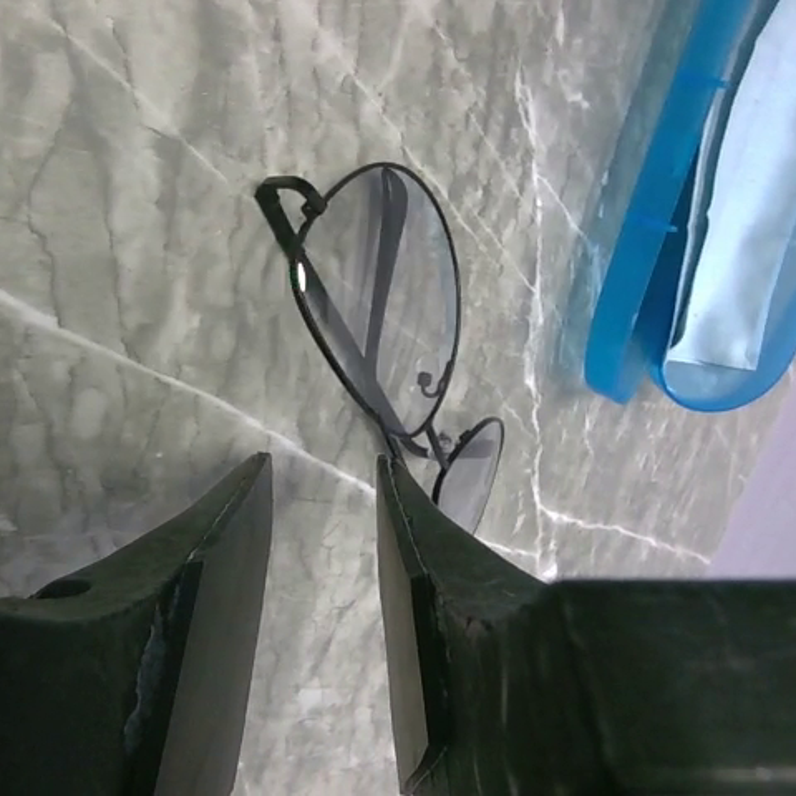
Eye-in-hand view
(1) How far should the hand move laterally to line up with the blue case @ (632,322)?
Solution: 9.7 centimetres right
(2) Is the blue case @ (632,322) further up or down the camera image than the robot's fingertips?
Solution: up
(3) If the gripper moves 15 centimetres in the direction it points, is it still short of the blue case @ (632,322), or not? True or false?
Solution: false
